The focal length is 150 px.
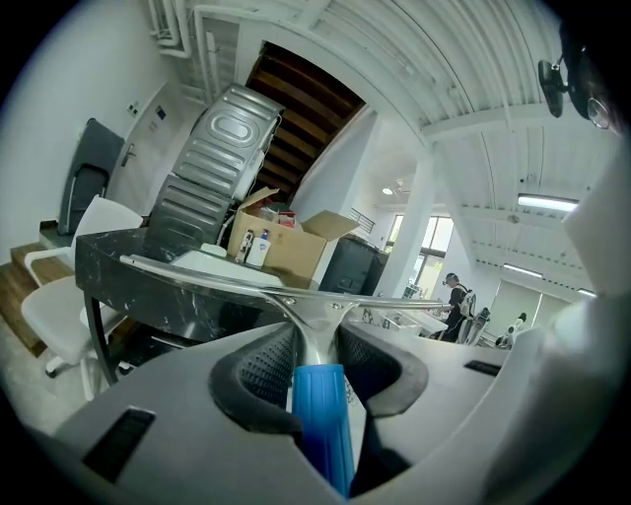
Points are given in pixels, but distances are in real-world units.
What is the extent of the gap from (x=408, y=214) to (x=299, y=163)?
71.06 inches

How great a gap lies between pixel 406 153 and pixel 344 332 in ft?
8.122

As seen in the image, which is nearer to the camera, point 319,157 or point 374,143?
point 374,143

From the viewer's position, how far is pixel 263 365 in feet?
0.238

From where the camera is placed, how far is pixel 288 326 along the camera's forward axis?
9.7 centimetres

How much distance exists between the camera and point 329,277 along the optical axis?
1524 millimetres

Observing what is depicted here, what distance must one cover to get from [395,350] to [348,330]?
0.035 meters

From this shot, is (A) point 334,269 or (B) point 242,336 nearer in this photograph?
(B) point 242,336

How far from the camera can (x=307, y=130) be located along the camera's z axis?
5.464ft

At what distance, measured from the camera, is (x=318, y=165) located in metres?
2.347

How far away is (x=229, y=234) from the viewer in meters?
1.000

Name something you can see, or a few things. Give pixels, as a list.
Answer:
- blue handle (321,419)
- long metal blade (246,283)

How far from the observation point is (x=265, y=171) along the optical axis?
233.0cm

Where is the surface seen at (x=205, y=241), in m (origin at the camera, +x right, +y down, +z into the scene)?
(-0.783, -0.076, 0.929)

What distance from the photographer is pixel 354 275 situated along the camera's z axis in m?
1.609

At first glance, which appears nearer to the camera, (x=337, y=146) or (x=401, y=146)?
(x=401, y=146)

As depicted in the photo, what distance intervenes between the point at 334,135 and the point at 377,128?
63.8 centimetres

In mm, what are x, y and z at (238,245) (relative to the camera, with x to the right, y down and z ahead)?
(-430, -37, 780)
